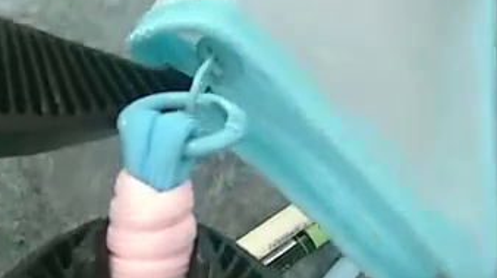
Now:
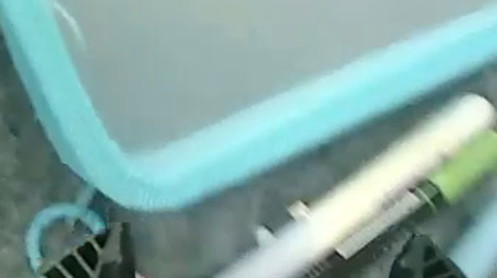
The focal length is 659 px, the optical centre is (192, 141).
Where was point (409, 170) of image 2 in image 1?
[294, 225]
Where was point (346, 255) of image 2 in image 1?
out of view
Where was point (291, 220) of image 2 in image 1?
hidden
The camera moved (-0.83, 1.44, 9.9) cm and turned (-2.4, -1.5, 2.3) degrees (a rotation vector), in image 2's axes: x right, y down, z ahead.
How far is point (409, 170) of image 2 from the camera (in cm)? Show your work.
Same point in image 1: (294, 225)
Lens distortion: small
With the camera's turn undone = (294, 225) rotated by (2.4, 1.5, -2.3) degrees = (314, 193)
Parallax in x = 314 - 409 = -95 px
Pixels from centre = 314 - 192 = 122 px
Depth = (focal length * move right - pixels from centre * move ahead) / parallax = (659 * (-0.83) - 122 * 9.9) / (-95) = (-546.97 - 1207.8) / (-95) = -1754.77 / (-95) = 18.5 cm
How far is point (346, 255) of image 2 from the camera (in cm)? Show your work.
Same point in image 1: out of view, so can't triangulate
Estimated depth ≈ 18.5 cm
